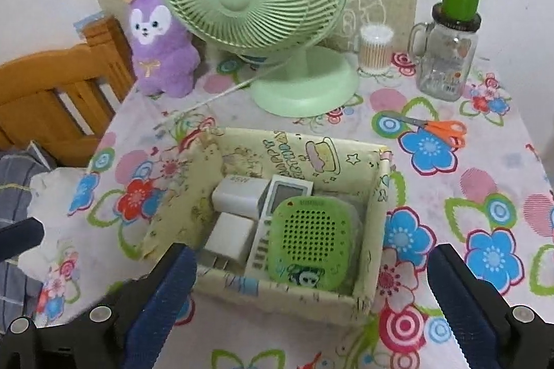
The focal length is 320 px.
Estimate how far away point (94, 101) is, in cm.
63.4
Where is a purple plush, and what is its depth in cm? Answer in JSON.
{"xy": [160, 39], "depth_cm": 45.0}
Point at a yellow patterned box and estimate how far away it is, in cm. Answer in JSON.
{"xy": [231, 283], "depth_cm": 22.2}
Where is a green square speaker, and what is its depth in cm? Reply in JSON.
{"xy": [310, 244], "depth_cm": 28.3}
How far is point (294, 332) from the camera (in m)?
0.283
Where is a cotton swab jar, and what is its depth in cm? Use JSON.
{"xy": [376, 49], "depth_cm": 47.6}
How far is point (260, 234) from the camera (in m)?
0.306
